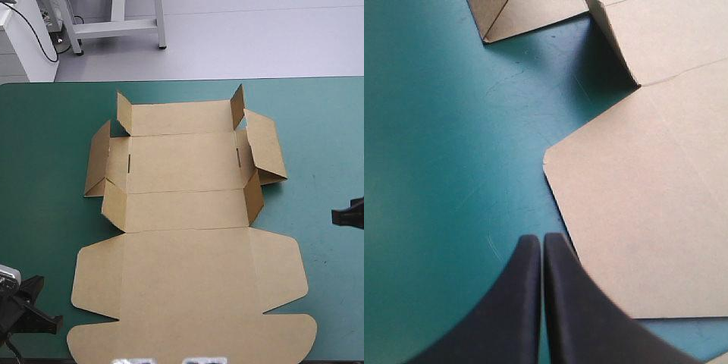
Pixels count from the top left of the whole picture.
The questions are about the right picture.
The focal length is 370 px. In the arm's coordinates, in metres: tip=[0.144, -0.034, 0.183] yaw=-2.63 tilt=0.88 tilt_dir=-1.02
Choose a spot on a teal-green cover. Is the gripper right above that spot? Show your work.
Teal-green cover: pixel (398, 151)
Where the gripper would land: (552, 316)
Gap right in the image ≈ -0.111 m
Gap up in the image ≈ 0.117 m
Image right, in the arm's axes = (cos(yaw), sin(yaw)) = (cos(-2.63), sin(-2.63)) = (-0.872, -0.490)
Image up, in the arm's axes = (-sin(yaw), cos(yaw)) = (0.490, -0.872)
Move = gap right × image right + gap up × image up = -0.111 × (-0.872, -0.490) + 0.117 × (0.490, -0.872) = (0.154, -0.048) m
New position = tip + move = (0.144, -0.034) + (0.154, -0.048) = (0.298, -0.082) m
Distance to move = √(0.154² + (-0.048)²) = 0.161 m
Lined up (within 0.02 m)? 0.161 ≥ 0.02, so no
